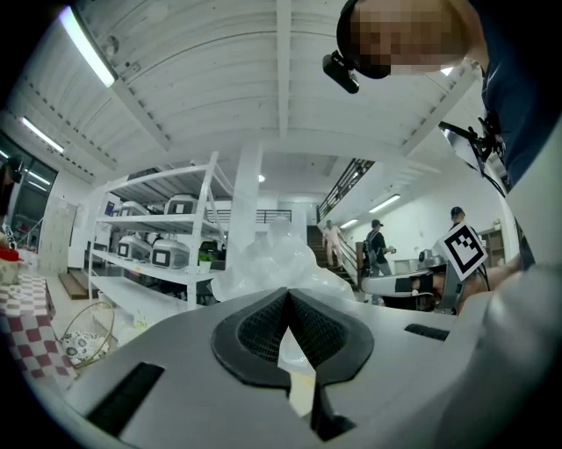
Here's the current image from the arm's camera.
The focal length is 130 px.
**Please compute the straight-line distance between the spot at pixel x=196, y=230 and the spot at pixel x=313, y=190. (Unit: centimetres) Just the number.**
699.2

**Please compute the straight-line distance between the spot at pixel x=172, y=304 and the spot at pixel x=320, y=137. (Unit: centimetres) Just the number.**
272.1

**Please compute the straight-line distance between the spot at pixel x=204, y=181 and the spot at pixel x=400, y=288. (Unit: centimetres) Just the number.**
114.2

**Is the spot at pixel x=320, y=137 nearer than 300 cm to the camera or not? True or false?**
True.

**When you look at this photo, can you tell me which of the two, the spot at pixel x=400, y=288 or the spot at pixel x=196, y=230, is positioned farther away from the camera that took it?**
spot at pixel x=196, y=230

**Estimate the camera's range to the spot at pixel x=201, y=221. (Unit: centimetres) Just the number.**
82.3

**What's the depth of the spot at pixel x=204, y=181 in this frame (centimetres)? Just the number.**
88.0

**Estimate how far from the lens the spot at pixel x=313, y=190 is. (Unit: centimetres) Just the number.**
714.9

